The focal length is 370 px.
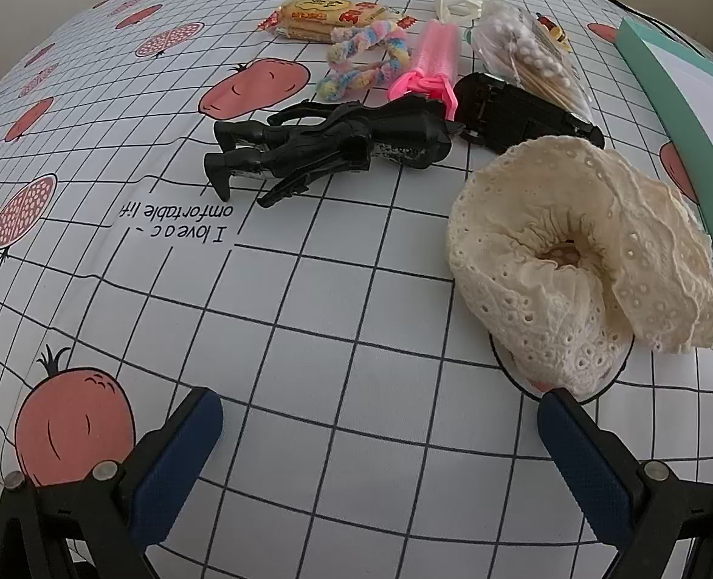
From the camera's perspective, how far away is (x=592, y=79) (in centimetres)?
20.0

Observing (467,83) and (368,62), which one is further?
(368,62)

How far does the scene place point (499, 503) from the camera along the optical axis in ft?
0.315

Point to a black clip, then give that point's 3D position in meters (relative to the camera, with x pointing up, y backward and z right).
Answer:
(526, 116), at (0.076, -0.140, 0.074)

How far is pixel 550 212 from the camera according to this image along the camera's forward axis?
4.29 inches

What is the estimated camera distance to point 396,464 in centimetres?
10.5

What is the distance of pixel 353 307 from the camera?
130mm

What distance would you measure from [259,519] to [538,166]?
145 mm

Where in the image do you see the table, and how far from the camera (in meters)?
(319, 353), 0.123 meters

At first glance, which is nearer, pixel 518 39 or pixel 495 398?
pixel 495 398

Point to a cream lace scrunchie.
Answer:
(580,262)

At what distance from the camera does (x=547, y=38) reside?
0.151 meters

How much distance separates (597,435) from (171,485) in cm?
10.7

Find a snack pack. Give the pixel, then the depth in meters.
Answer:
(325, 16), 0.203 meters

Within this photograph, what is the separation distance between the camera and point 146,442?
0.256 feet

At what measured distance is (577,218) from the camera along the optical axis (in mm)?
104

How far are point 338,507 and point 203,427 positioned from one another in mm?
47

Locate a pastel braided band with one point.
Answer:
[368,50]

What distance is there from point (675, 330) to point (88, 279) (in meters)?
0.240

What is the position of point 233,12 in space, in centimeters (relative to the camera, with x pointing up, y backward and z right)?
(27.2, -27.9, -12.6)

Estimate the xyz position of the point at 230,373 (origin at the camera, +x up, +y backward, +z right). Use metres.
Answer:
(-0.029, -0.121, -0.044)

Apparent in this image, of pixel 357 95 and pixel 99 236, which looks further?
pixel 357 95
